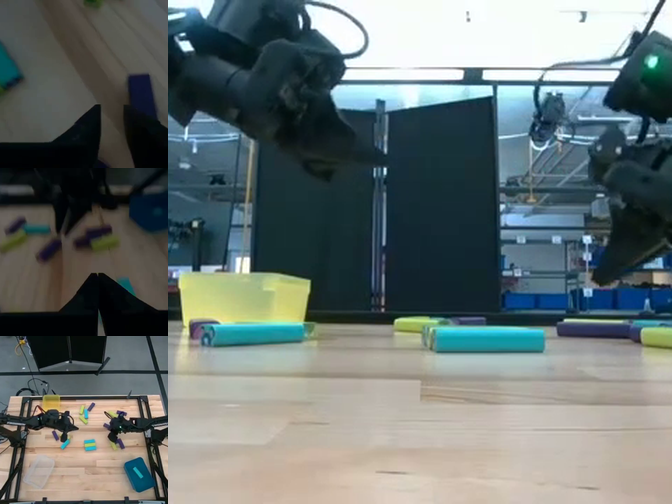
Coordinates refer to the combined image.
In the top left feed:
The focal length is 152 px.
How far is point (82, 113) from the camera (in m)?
0.164
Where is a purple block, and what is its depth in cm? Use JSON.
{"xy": [141, 93], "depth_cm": 15.4}
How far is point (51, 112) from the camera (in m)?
0.166
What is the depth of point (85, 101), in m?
0.168
